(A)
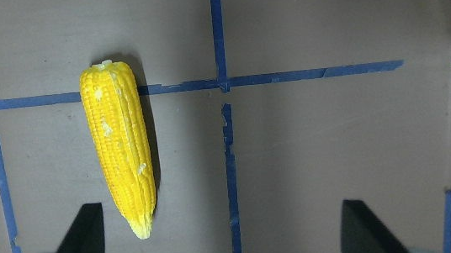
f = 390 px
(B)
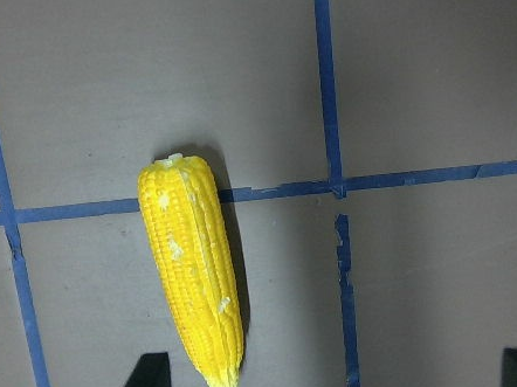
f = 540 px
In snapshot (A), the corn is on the left.
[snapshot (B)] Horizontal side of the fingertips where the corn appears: left
